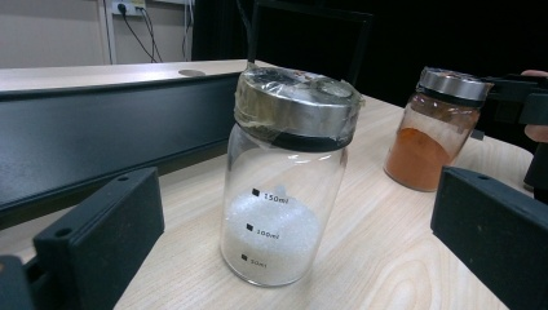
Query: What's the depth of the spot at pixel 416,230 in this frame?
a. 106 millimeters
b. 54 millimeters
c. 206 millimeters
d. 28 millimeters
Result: c.
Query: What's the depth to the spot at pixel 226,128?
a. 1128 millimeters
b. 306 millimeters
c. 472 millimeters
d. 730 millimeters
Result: b.
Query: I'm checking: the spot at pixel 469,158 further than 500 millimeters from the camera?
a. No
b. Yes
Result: a.
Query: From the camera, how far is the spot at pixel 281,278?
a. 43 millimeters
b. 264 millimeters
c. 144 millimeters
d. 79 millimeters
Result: c.
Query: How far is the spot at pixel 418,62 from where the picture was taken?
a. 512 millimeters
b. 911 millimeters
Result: b.
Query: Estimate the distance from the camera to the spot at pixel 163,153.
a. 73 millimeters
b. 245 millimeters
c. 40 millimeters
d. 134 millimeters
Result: b.
